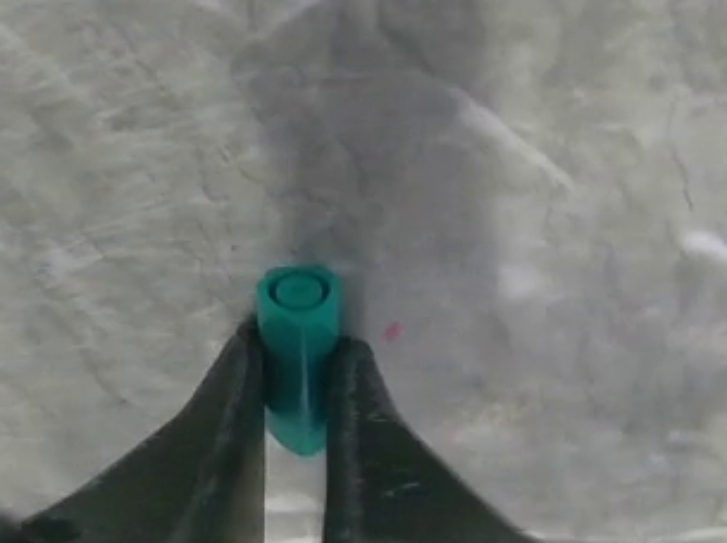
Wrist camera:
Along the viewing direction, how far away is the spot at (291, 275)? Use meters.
0.138 meters
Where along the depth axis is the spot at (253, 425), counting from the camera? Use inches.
4.1 inches
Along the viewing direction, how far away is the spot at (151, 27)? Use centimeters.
11.3 centimeters
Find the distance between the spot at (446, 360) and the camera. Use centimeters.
15.6 centimeters
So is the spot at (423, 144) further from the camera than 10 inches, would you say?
nope
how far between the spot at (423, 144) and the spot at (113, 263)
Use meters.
0.049 meters
